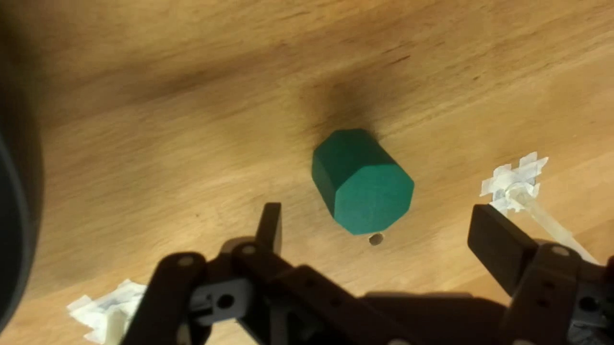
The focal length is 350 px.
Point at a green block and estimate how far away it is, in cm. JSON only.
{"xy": [363, 183], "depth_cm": 15.0}
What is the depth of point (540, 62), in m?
0.191
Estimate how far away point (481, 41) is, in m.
0.174
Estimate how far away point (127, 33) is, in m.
0.131
